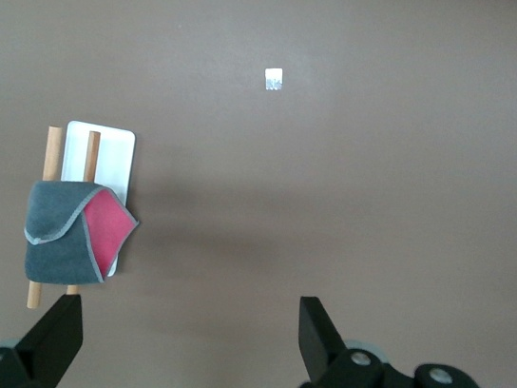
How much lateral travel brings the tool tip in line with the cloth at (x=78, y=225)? left 17 centimetres
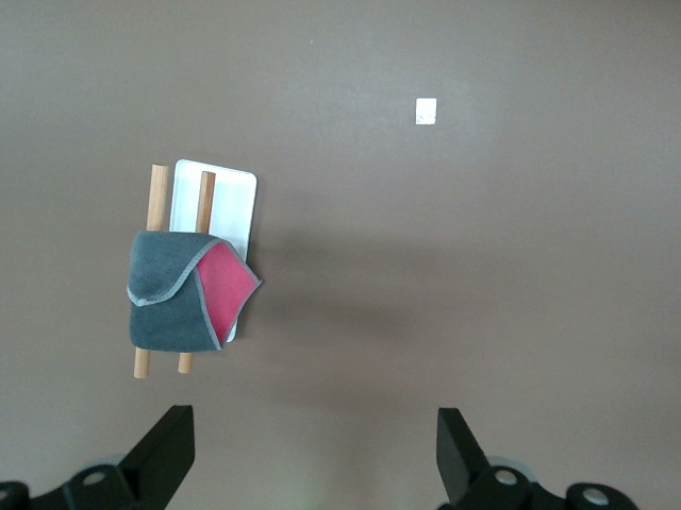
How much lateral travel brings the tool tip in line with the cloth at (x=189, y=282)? left 15 centimetres
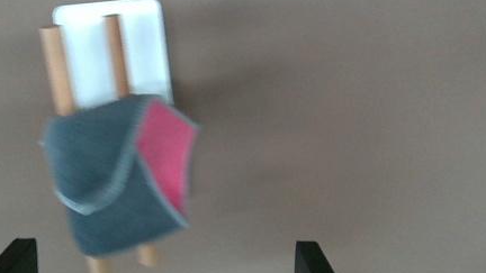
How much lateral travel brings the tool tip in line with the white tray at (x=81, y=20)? left 11 centimetres
